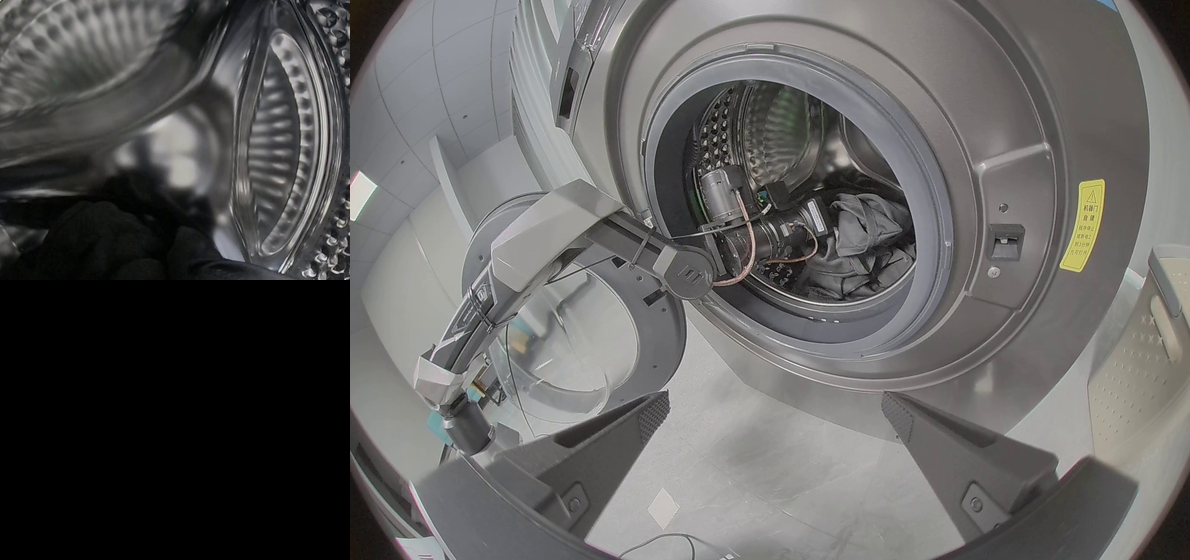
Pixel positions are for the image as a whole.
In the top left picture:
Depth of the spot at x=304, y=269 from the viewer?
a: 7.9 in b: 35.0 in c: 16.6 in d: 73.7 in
a
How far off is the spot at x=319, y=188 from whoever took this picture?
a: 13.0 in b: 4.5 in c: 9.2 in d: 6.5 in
c
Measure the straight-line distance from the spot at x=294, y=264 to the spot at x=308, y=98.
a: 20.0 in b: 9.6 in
b
